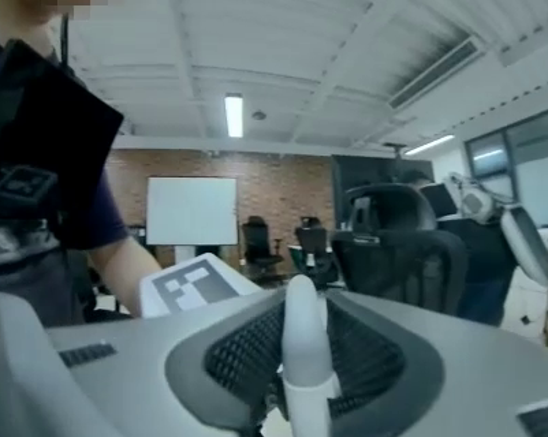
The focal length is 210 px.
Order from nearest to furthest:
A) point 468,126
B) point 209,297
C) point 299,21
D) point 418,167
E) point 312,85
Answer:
point 209,297 < point 299,21 < point 418,167 < point 312,85 < point 468,126

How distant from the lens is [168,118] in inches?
128.92

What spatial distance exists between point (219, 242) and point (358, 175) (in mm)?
1954

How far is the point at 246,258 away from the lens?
11.652ft

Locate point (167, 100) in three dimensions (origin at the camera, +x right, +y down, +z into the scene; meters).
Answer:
(-1.637, -1.663, 2.634)

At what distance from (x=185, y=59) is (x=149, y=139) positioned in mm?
2367

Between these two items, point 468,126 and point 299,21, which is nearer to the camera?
point 299,21

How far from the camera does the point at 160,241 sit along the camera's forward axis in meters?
2.692

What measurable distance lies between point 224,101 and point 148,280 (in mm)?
3253

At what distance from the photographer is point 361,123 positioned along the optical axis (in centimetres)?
332.7

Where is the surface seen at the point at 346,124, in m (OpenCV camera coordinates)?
(1.329, -1.734, 3.418)

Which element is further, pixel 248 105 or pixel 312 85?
pixel 248 105

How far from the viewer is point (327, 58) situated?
1.876 metres

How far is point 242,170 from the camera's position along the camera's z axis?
13.013 feet

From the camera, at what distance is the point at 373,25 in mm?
1175

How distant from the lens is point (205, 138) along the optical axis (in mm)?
3831

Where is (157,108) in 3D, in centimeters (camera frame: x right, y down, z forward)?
(-196.0, -170.0, 292.3)

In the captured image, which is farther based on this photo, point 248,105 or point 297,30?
point 248,105

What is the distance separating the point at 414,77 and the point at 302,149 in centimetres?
253.5

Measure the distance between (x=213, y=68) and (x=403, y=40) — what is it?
88.25 inches

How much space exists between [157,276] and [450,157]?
18.156ft

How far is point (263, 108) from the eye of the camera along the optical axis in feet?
10.082

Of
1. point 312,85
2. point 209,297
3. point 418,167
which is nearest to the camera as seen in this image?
point 209,297
